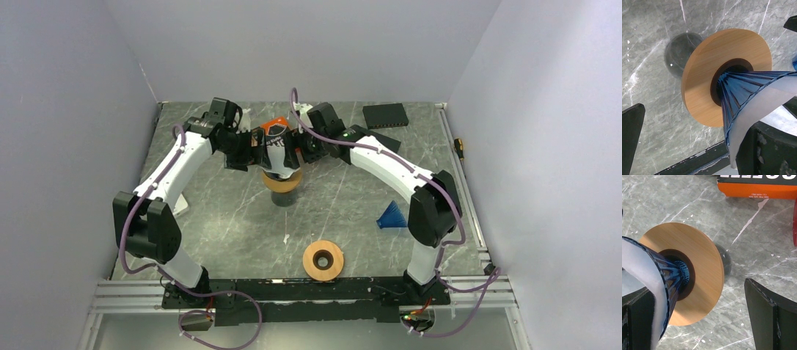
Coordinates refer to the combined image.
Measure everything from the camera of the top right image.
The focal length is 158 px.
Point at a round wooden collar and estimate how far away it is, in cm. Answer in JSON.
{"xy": [701, 69], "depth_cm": 15.8}
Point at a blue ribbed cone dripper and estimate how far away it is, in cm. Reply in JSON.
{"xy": [741, 91], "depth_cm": 13.1}
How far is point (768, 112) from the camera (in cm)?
9.3
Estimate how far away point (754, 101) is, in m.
0.106
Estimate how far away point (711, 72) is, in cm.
16.4
